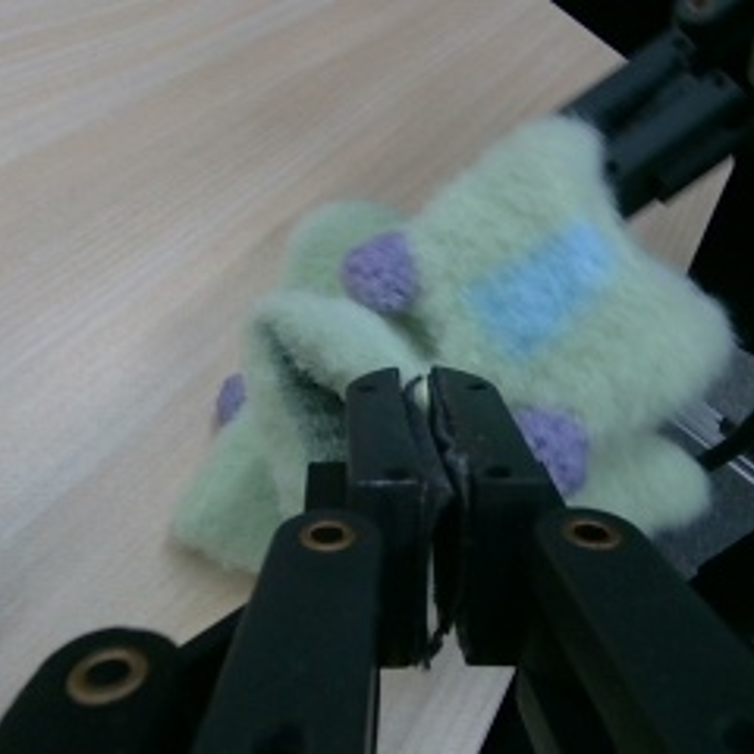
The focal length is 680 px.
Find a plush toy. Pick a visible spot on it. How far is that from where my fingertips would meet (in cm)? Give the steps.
Where the fingertips would meet: pixel (419, 422), depth ≈ 11.4 cm
Plush toy: pixel (507, 290), depth ≈ 12.4 cm
Ahead = object depth - fingertip depth = 12.4 - 11.4 = 1.0 cm
Right of the fingertips ≈ 1.7 cm
Down from the fingertips ≈ -2.3 cm
Distance = √(ahead² + right² + down²) = √(1.0² + 1.7² + (-2.3)²) = 3.0 cm
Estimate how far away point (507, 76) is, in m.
0.317
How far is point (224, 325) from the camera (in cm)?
18.9
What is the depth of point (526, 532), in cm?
7.3
